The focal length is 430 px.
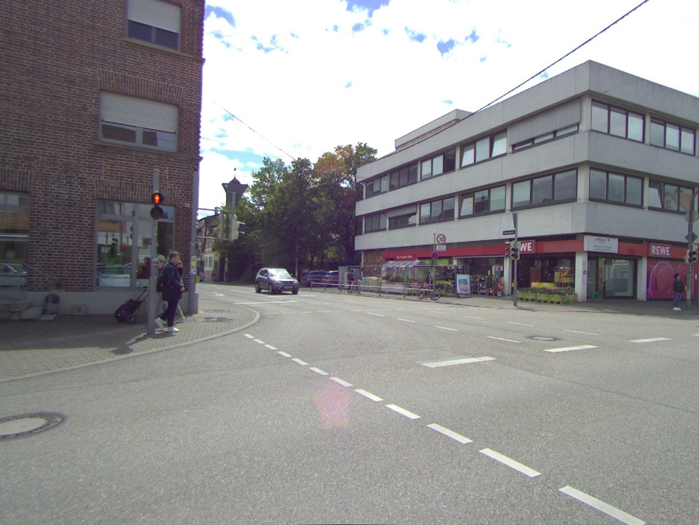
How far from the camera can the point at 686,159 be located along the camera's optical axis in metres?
26.7

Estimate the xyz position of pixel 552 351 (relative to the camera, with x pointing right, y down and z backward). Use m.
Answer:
(3.62, 1.54, -7.67)

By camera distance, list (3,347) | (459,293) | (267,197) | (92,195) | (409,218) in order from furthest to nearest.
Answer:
(267,197) > (409,218) > (459,293) > (92,195) > (3,347)

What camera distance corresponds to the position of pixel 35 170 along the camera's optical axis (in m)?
11.3

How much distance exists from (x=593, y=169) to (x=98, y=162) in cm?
2413

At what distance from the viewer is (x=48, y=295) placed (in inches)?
434

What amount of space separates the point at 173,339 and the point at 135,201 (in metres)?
6.11

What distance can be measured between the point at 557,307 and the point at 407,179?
23.0 meters

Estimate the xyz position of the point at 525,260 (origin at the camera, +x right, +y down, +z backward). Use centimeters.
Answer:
(1209, -13, -2947)

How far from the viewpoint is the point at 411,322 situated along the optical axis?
11.8m

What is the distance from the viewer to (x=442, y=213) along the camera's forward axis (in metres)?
39.1

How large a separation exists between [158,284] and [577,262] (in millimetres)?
21717

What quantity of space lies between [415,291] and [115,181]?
706 inches

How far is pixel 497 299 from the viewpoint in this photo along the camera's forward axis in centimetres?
2276

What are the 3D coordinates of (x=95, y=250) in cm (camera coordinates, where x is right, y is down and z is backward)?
(-715, -33, -1211)

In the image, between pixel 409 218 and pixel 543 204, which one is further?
pixel 409 218

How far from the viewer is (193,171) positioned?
12.9m

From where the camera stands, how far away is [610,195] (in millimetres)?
26822

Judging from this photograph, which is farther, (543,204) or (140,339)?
(543,204)

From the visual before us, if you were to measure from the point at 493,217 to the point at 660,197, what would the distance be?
1188 centimetres

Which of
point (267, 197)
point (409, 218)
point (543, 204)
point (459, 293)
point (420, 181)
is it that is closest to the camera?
point (543, 204)

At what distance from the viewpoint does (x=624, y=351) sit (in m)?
7.77

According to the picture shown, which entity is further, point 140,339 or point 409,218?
point 409,218
